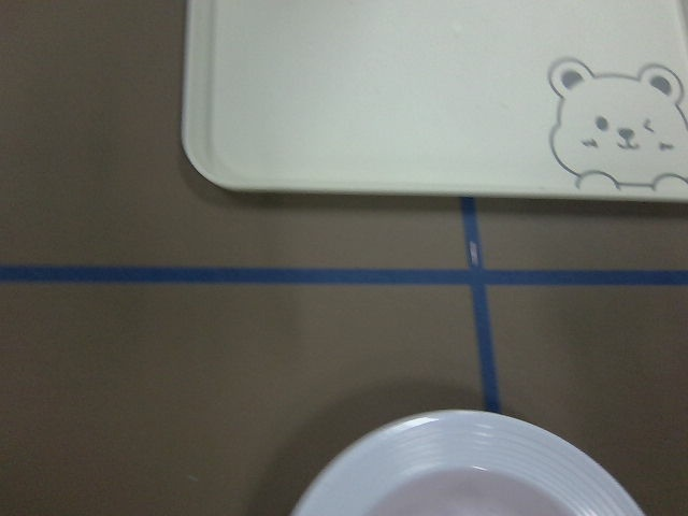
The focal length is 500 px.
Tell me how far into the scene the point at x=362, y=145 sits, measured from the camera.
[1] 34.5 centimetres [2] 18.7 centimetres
1
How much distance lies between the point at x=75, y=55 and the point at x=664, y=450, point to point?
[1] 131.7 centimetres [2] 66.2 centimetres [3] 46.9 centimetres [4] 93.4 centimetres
3
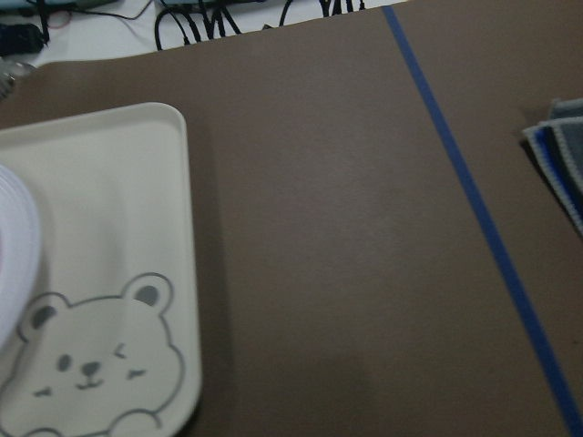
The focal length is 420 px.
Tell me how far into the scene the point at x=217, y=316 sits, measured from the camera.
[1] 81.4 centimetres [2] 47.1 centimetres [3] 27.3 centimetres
3
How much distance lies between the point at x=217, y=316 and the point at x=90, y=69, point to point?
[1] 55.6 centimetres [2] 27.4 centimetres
2
